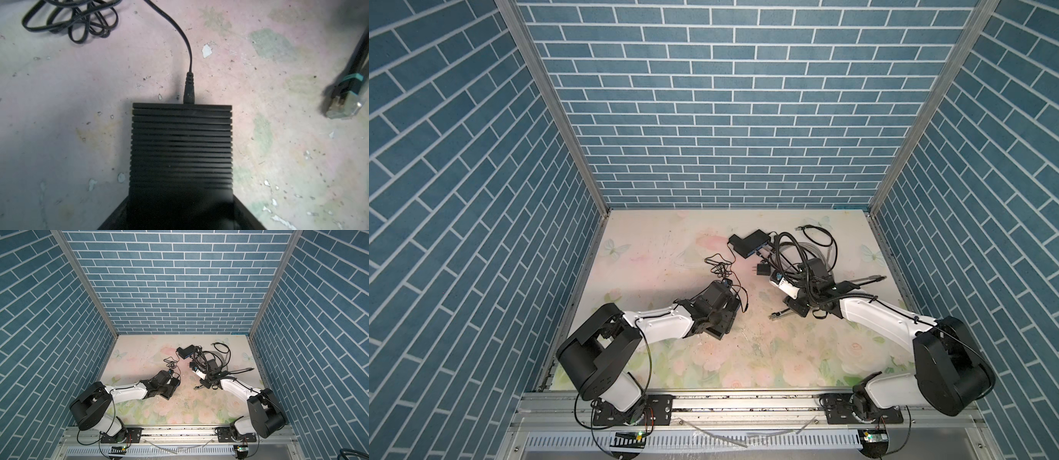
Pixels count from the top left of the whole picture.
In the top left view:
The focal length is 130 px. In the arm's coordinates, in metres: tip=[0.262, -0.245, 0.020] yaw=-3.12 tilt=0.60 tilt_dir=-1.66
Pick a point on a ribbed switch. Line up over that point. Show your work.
Ribbed switch: at (180, 143)
Where the gripper would land: (178, 200)
Gap right in the picture ≈ 0.000 m
Gap up in the picture ≈ 0.038 m
Picture right, in the arm's axes = (cos(yaw), sin(yaw)) = (cos(-3.12), sin(-3.12)) = (-1.000, -0.022)
Picture up, in the arm's axes = (-sin(yaw), cos(yaw)) = (0.022, -1.000)
Move = gap right × picture right + gap up × picture up = 0.000 × (-1.000, -0.022) + 0.038 × (0.022, -1.000) = (0.001, -0.038) m
Target = tip + move = (0.262, -0.245) + (0.001, -0.038) = (0.263, -0.283) m
Length of the move = √(0.001² + (-0.038)²) = 0.038 m
Lined up before moving (within 0.02 m)? 0.038 ≥ 0.02, so no
